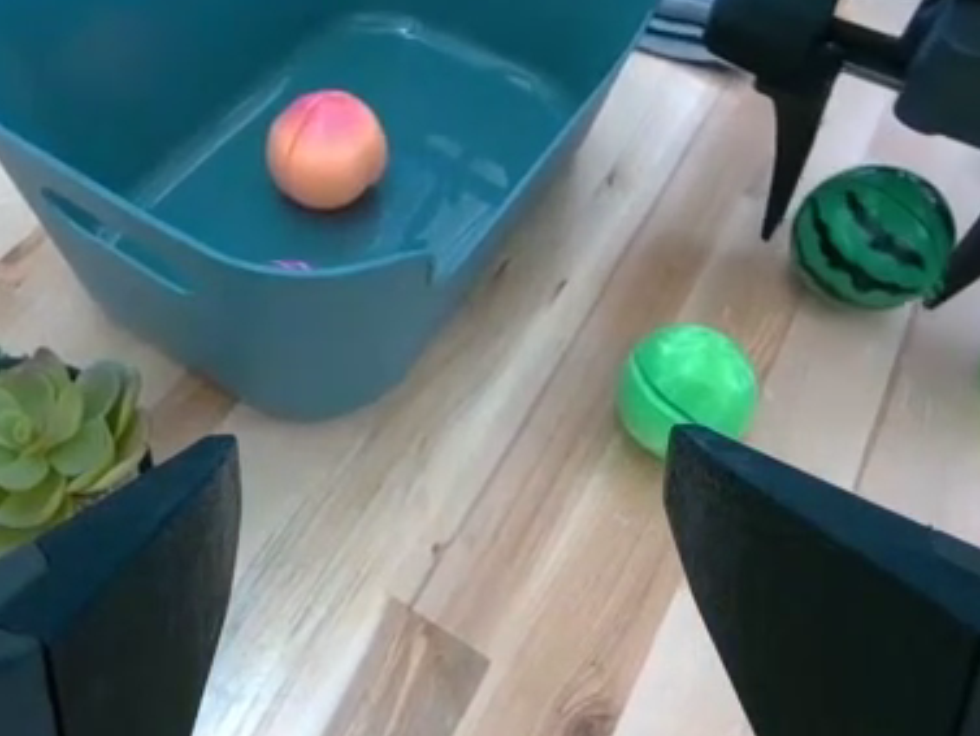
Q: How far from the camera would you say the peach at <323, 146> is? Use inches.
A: That's 14.4 inches.
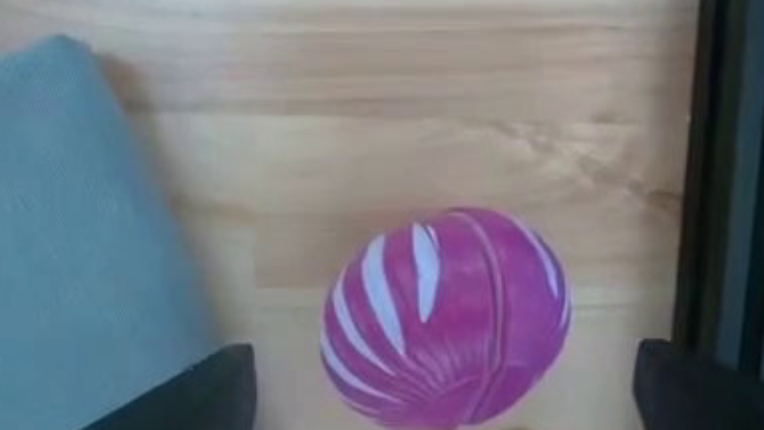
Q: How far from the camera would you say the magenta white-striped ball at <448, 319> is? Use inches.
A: That's 4.8 inches.
